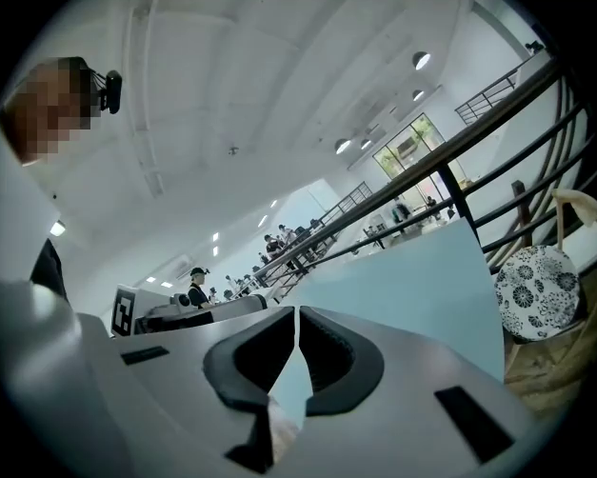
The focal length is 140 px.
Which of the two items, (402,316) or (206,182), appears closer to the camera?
(402,316)

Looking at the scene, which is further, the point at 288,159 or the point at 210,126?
the point at 288,159

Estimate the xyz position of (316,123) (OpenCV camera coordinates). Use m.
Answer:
(0.573, -3.538, 3.660)

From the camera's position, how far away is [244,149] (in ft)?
9.97

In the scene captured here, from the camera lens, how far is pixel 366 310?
47.7 centimetres

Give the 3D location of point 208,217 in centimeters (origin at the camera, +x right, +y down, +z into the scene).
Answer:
(-199.8, -47.2, 282.8)

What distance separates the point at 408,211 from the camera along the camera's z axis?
6.58m

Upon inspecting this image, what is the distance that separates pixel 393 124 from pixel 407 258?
6897 millimetres

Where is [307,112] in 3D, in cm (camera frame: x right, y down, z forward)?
(25.1, -340.5, 311.6)

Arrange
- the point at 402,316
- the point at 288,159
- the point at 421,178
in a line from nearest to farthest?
1. the point at 402,316
2. the point at 421,178
3. the point at 288,159

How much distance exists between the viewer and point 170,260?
2184mm

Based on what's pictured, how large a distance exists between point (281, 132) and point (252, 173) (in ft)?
4.47

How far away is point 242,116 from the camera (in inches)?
88.00

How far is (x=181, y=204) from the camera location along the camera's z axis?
242.2 centimetres

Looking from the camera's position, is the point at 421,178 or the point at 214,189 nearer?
the point at 421,178

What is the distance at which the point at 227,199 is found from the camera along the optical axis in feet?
10.27

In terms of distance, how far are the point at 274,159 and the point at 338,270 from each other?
4.08 metres

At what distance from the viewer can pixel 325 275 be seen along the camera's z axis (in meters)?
1.07

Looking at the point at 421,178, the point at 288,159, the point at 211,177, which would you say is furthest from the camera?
the point at 288,159

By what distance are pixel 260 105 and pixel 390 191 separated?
323.3cm

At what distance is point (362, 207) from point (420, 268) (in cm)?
47.8

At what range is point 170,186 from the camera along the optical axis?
2.31 m

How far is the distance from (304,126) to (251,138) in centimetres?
167.0
